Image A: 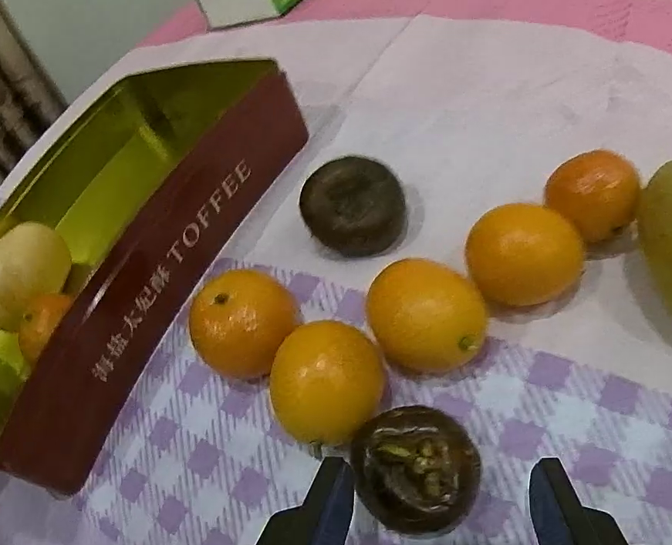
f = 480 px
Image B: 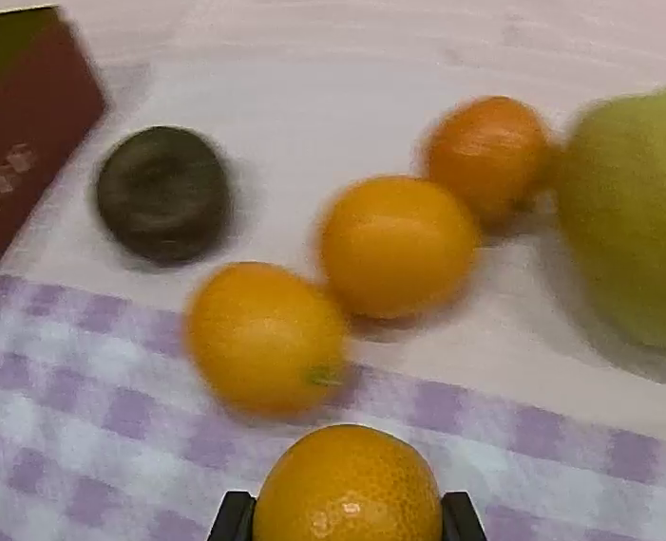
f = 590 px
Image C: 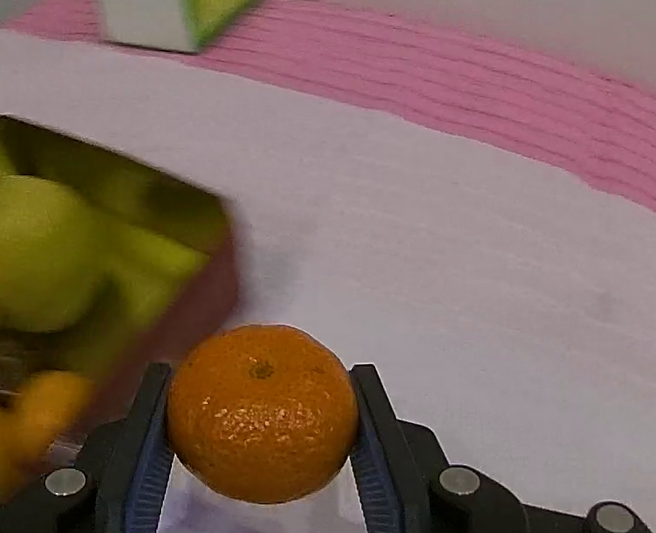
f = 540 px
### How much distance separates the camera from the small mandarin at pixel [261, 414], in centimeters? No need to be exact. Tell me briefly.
About 9 cm.

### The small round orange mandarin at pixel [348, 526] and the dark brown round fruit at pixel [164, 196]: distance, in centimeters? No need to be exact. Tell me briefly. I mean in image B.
About 11 cm.

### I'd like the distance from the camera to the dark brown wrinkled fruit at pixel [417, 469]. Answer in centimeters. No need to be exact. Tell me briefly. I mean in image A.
Estimated at 11 cm.

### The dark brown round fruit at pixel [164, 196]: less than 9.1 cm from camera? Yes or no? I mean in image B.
No.

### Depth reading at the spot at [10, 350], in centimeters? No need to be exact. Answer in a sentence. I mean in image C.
The camera is 19 cm from the spot at [10, 350].

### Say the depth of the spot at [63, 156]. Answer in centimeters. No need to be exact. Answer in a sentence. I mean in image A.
It's roughly 30 cm from the lens.

